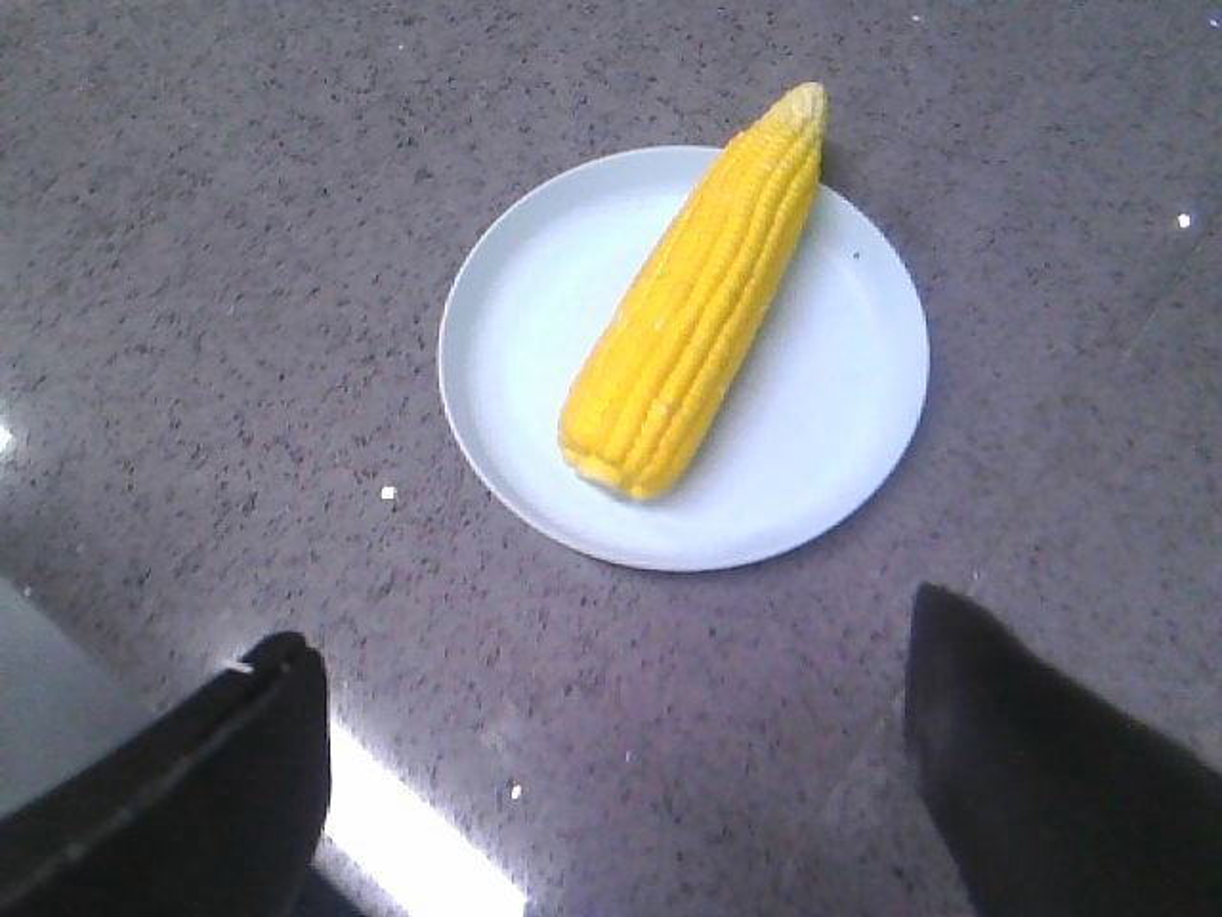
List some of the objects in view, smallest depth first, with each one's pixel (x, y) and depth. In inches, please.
- yellow corn cob: [652, 386], 12.5 in
- white plate: [829, 394], 14.3 in

